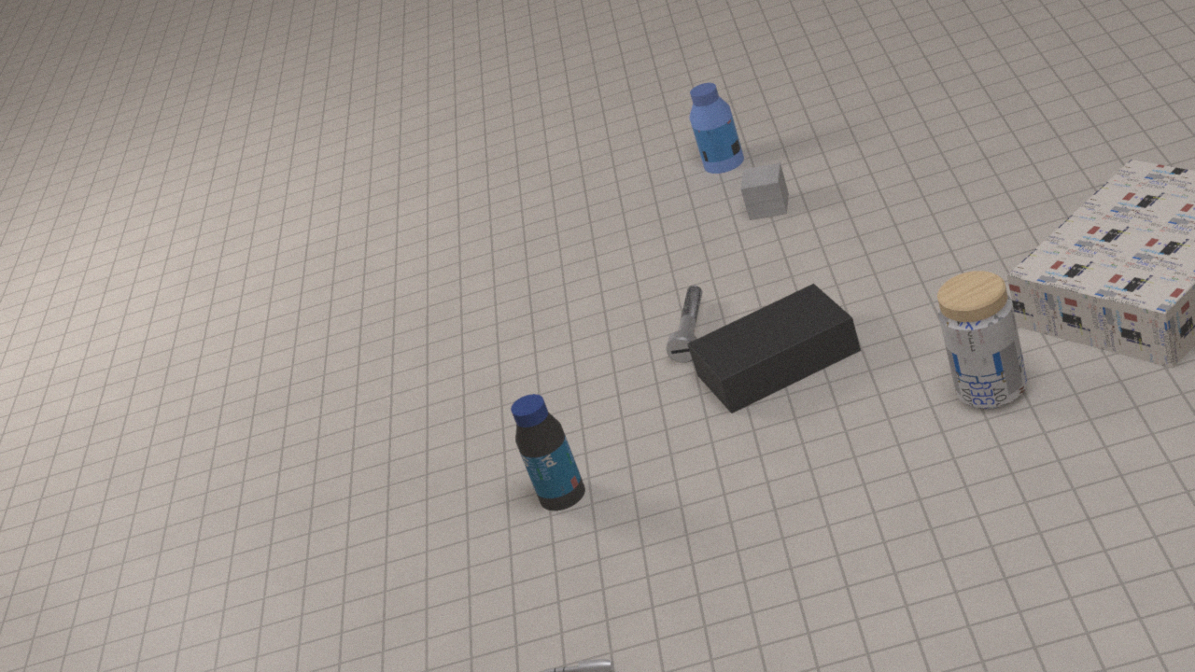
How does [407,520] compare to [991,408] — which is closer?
[991,408]

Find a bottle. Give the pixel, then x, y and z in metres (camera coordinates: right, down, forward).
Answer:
[714, 130], at (0.130, -0.228, 1.953)

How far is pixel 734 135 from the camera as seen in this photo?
6.462 ft

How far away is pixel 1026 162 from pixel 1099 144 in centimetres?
7.5

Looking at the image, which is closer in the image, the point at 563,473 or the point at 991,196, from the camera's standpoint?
the point at 563,473

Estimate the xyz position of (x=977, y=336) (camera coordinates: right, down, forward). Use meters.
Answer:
(0.314, 0.000, 1.457)

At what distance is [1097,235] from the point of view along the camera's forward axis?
1.566m

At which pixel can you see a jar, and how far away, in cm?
(981, 340), 145.8 cm

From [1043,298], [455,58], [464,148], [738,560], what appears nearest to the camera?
[738,560]

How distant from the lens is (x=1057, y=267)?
154.4cm

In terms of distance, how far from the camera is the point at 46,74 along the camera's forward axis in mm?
2941

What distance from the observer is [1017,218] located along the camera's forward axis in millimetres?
1733

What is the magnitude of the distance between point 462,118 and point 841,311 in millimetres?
841

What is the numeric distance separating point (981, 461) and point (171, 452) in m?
0.852

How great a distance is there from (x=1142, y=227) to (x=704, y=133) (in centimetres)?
55.6

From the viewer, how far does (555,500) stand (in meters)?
1.557

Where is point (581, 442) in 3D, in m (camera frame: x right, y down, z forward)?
(-0.015, 0.099, 1.638)

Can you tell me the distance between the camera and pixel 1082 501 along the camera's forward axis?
1.379m

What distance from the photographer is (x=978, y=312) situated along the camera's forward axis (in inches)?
56.93
